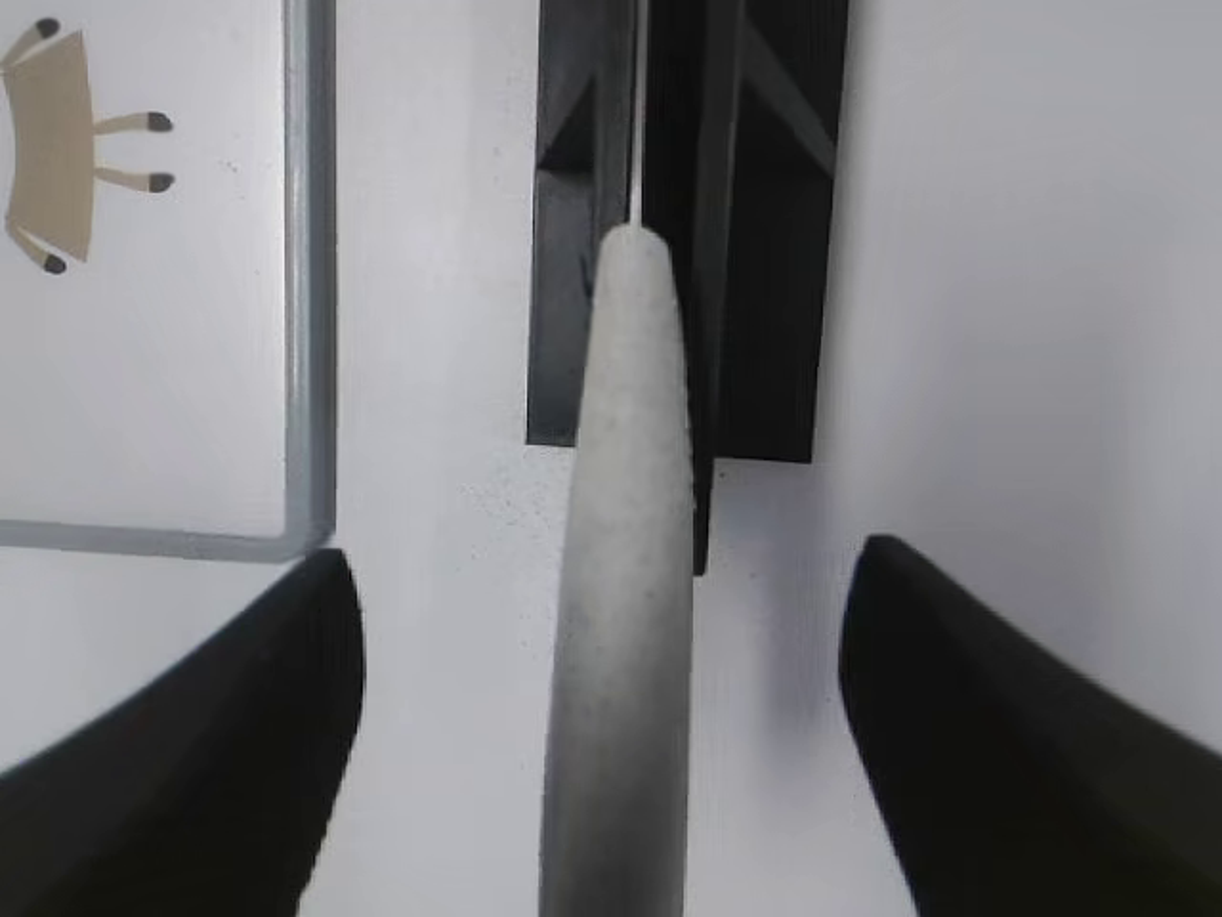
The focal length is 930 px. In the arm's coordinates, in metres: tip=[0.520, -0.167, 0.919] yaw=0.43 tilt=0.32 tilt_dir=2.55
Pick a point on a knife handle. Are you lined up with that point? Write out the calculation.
Knife handle: pixel (623, 574)
Spot straight below the gripper: (605, 620)
Gap right in the picture ≈ 0.003 m
Gap up in the picture ≈ 0.007 m
Picture right, in the arm's axes = (cos(yaw), sin(yaw)) = (cos(0.43), sin(0.43)) = (0.909, 0.417)
Picture up, in the arm's axes = (-sin(yaw), cos(yaw)) = (-0.417, 0.909)
Move = gap right × picture right + gap up × picture up = 0.003 × (0.909, 0.417) + 0.007 × (-0.417, 0.909) = (0.000, 0.008) m
New position = tip + move = (0.520, -0.167) + (0.000, 0.008) = (0.520, -0.159) m
Length of the move = √(0.000² + 0.008²) = 0.008 m
Lined up (within 0.02 m)? 0.008 < 0.02, so yes
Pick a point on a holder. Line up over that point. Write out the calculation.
Holder: pixel (762, 230)
Spot straight below the gripper: (605, 620)
Gap right in the picture ≈ 0.021 m
Gap up in the picture ≈ 0.055 m
Picture right, in the arm's axes = (cos(yaw), sin(yaw)) = (cos(0.43), sin(0.43)) = (0.909, 0.417)
Picture up, in the arm's axes = (-sin(yaw), cos(yaw)) = (-0.417, 0.909)
Move = gap right × picture right + gap up × picture up = 0.021 × (0.909, 0.417) + 0.055 × (-0.417, 0.909) = (-0.004, 0.059) m
New position = tip + move = (0.520, -0.167) + (-0.004, 0.059) = (0.516, -0.108) m
Length of the move = √((-0.004)² + 0.059²) = 0.059 m
Lined up already (within 0.02 m)? 0.059 ≥ 0.02, so no
